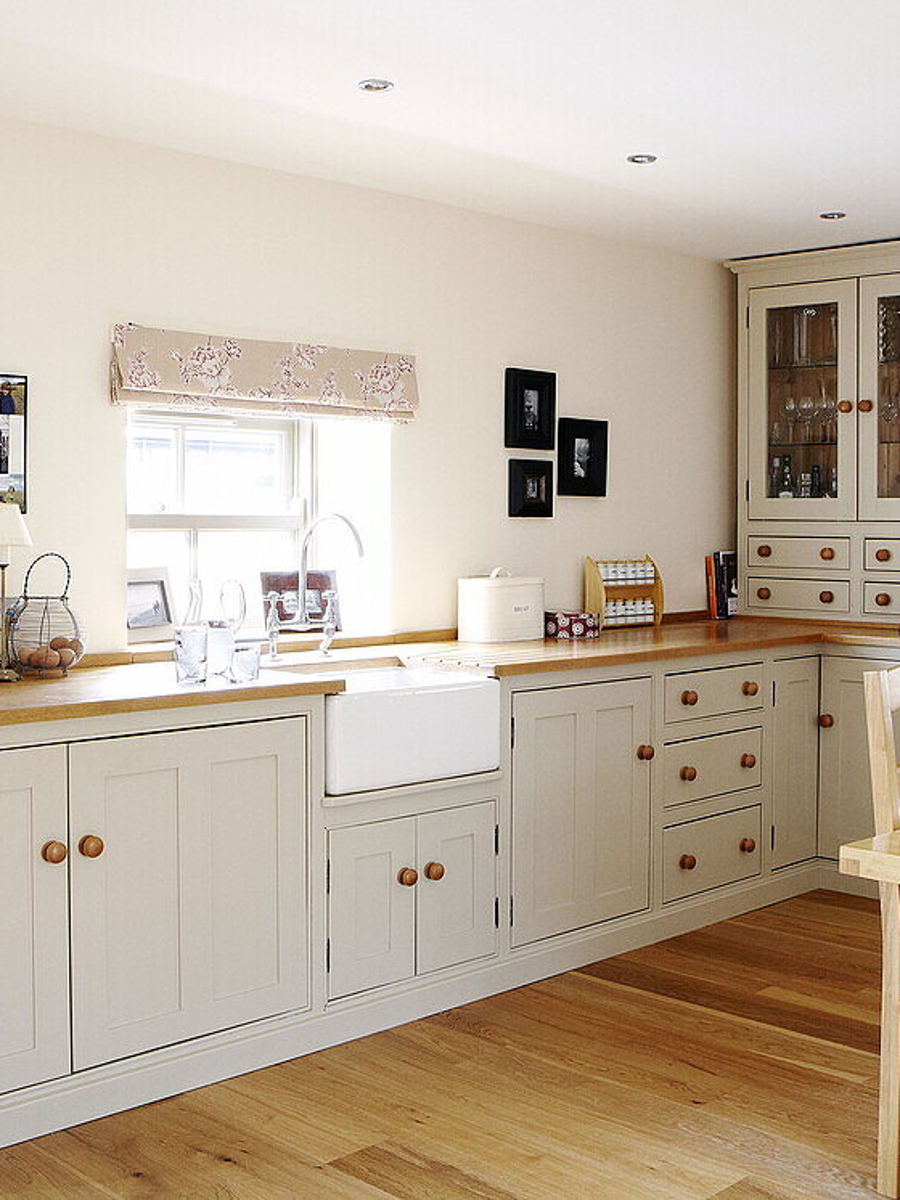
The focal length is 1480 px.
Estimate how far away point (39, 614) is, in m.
3.635
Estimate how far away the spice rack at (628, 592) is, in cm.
518.4
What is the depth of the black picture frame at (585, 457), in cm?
511.7
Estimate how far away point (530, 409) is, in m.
4.902
